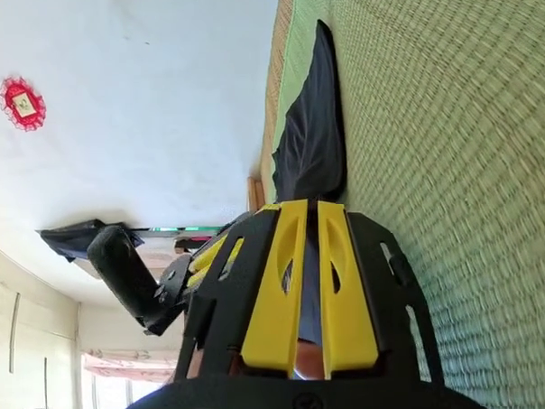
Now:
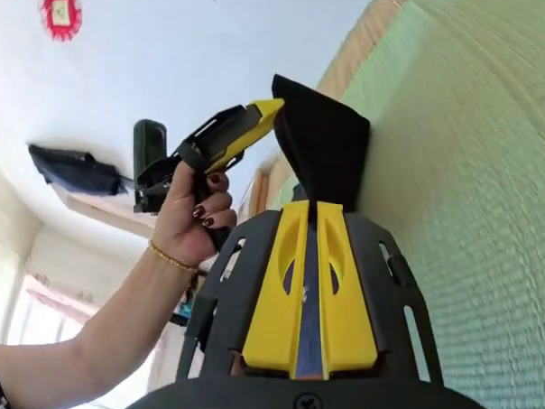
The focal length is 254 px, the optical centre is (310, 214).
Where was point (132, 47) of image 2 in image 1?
[97, 112]
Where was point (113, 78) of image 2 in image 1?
[92, 144]
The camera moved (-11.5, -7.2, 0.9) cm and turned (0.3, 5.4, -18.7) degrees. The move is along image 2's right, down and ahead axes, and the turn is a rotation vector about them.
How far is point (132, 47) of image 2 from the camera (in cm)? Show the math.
Same point in image 1: (97, 112)
Lens distortion: too large to triangulate
Estimated depth ~ 86.9 cm
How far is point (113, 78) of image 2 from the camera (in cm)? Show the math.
Same point in image 1: (92, 144)
Lens distortion: too large to triangulate
Estimated depth ~ 98.9 cm
